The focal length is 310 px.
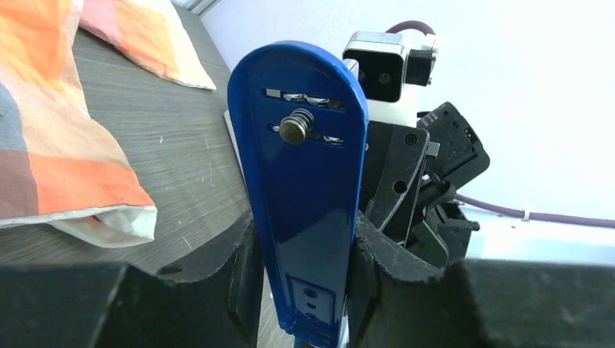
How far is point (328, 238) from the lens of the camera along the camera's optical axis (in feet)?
0.34

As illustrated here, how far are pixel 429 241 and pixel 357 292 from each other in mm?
209

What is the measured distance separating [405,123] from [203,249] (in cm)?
18.1

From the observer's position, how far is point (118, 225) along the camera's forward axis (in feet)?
0.71

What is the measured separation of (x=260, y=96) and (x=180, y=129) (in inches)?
15.53

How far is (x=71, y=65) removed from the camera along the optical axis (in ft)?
0.94

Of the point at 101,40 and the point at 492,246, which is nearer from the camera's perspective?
the point at 492,246

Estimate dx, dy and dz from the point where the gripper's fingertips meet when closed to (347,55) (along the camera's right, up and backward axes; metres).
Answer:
(0.030, 0.099, -0.062)

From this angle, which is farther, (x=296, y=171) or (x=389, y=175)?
(x=389, y=175)

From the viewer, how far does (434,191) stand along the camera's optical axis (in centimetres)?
28.6

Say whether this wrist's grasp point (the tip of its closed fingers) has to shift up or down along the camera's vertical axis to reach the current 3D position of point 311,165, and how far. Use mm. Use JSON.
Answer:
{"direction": "up", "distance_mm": 21}

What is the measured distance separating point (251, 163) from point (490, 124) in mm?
640

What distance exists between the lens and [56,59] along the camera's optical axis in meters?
0.27

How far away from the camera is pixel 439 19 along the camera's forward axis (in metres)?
0.60

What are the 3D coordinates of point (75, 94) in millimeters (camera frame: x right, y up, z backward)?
(-215, 75, -287)

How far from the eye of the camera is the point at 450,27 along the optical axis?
59.8cm

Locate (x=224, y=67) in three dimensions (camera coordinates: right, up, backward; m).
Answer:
(-0.183, 0.240, -0.689)

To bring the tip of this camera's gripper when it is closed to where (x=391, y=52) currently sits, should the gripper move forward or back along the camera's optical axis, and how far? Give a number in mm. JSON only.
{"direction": "forward", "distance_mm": 49}

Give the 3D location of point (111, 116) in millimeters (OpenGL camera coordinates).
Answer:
(-212, 65, -336)

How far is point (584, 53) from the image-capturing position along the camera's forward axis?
0.55 m

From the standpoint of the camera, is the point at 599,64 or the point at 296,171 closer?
the point at 296,171

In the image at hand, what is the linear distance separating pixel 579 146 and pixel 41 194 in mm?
765

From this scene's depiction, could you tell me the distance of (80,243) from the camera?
24.4 cm

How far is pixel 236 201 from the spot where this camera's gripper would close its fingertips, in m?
0.33

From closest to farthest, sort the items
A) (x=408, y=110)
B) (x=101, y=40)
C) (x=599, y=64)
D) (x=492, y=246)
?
(x=408, y=110) → (x=492, y=246) → (x=101, y=40) → (x=599, y=64)

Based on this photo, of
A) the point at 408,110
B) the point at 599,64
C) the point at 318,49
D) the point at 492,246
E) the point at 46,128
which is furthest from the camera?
the point at 599,64

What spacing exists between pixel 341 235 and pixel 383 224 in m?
0.09
